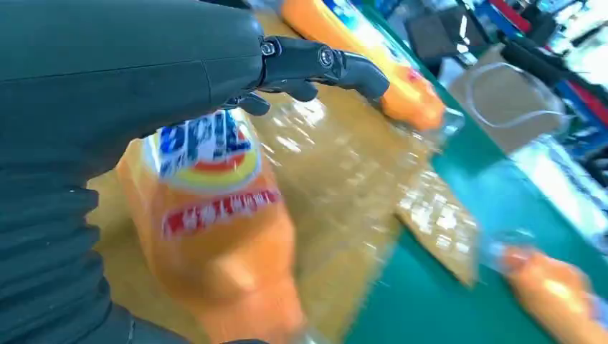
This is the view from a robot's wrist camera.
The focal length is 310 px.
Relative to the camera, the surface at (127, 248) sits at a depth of 18.2 cm.
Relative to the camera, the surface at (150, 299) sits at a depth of 17.5 cm.
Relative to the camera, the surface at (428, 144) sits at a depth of 45.1 cm.
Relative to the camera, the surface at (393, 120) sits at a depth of 42.5 cm.
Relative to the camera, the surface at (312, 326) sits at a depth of 22.0 cm.
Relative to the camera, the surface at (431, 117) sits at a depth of 40.2 cm.
